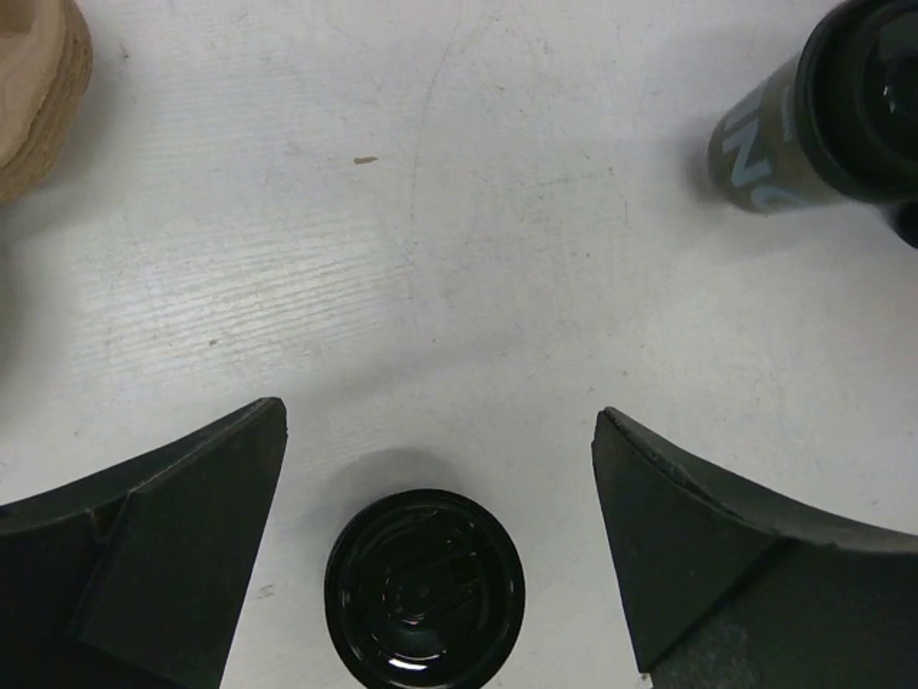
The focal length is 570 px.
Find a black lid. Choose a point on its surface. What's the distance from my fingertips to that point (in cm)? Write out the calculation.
Where the fingertips would meet: at (436, 416), depth: about 14.9 cm
Black lid: at (425, 589), depth: about 26.4 cm
Forward = object depth - fingertip depth = 26.4 - 14.9 = 11.5 cm
Right of the fingertips: about -0.9 cm
Down from the fingertips: about 9.4 cm
Distance = sqrt(forward^2 + right^2 + down^2) = sqrt(11.5^2 + (-0.9)^2 + 9.4^2) = 14.9 cm
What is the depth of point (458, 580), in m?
0.266
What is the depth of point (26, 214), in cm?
25.9
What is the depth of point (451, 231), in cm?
31.2
